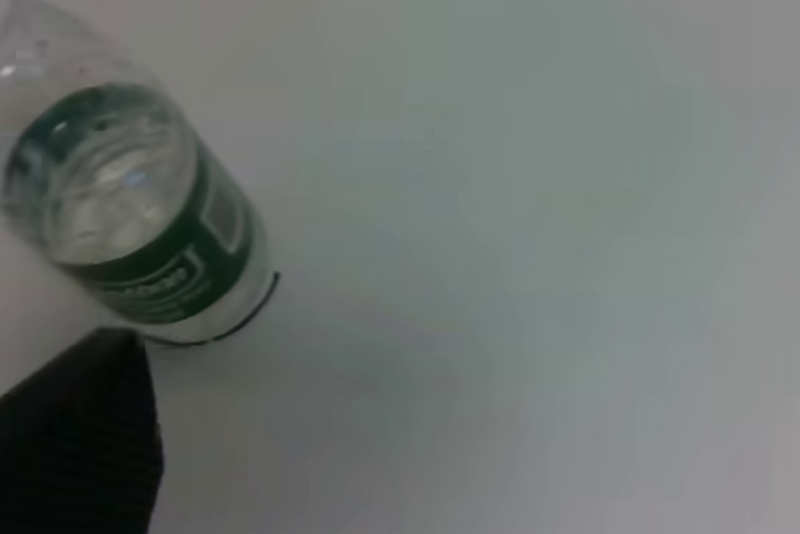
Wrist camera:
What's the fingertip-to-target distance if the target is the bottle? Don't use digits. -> Seven inches.
